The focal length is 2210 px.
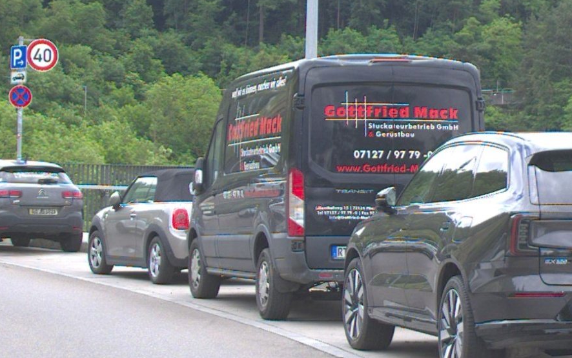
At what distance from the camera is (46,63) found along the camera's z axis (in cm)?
4079

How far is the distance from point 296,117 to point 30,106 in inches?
785

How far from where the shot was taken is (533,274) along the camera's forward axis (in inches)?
564

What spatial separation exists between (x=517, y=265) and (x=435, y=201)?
2779mm

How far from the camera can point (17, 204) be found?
35.6 meters

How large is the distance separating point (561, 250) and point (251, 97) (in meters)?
9.08

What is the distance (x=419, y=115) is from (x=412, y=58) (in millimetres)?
534

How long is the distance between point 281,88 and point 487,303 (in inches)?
294

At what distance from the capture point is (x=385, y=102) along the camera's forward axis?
67.4ft

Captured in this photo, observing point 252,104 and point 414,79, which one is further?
point 252,104

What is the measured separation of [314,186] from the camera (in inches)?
810

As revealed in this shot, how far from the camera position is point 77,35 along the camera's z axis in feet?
134

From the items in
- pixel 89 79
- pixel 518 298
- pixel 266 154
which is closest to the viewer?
pixel 518 298

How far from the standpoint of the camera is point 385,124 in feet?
67.4

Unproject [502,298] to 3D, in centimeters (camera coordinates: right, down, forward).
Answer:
(141, 77, 1434)

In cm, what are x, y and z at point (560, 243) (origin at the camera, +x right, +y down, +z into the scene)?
(177, 41, 1423)

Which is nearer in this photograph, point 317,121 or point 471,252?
point 471,252

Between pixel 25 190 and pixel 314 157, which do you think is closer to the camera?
pixel 314 157

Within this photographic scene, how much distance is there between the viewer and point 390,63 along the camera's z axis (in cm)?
2070

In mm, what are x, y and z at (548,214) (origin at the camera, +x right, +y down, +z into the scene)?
(1702, 229, 14296)

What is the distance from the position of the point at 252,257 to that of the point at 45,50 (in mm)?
18734

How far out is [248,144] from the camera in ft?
74.2

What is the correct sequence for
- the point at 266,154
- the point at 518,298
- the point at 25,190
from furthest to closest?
the point at 25,190 → the point at 266,154 → the point at 518,298
